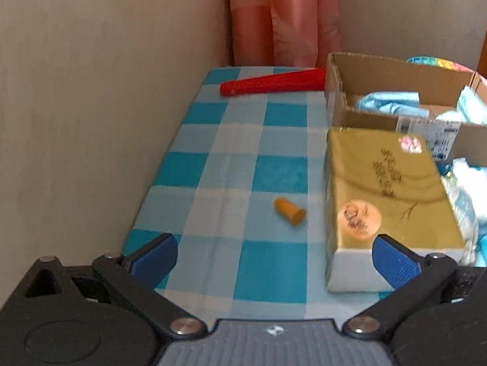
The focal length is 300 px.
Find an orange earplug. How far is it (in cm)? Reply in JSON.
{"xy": [283, 206], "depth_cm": 27.3}
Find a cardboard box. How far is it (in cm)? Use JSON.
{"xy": [353, 75], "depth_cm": 39.5}
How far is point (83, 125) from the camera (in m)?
0.189
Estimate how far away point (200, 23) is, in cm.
43.4
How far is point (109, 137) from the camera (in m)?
0.227
